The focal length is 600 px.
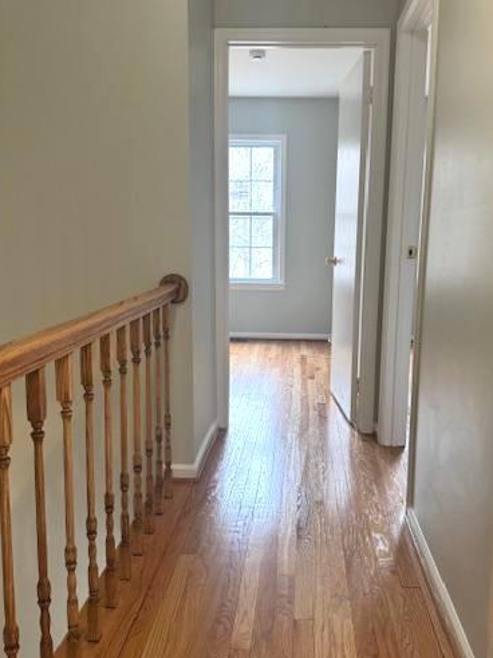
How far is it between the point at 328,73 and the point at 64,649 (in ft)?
15.4

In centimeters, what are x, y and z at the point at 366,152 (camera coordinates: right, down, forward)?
(66, -98, 330)

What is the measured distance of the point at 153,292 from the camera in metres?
2.29

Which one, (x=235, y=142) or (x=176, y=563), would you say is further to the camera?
(x=235, y=142)

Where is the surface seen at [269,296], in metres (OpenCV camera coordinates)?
(0.26, -0.35, 6.48)

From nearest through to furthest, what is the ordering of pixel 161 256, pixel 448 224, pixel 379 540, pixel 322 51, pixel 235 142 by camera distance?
pixel 448 224 → pixel 379 540 → pixel 161 256 → pixel 322 51 → pixel 235 142

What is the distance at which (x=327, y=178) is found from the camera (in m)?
6.21

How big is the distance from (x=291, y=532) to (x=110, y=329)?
3.68 feet

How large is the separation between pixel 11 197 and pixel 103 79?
0.65 metres

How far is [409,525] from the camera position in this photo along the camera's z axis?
2327 millimetres

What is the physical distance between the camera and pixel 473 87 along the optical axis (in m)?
1.65

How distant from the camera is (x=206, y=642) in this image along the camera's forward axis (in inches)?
65.9

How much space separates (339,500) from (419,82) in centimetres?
207

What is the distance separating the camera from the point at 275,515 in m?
2.44

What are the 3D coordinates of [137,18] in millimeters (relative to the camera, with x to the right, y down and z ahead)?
(-451, -1288, 2527)

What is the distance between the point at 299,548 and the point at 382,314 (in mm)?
1528

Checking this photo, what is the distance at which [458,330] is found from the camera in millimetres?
1713

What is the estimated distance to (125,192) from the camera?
2629mm

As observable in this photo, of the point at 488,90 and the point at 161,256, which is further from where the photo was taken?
the point at 161,256

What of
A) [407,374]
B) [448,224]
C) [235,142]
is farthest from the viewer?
[235,142]

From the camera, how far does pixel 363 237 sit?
3.33 metres

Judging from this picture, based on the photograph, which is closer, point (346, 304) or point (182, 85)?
point (182, 85)

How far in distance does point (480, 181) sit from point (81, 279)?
5.80ft
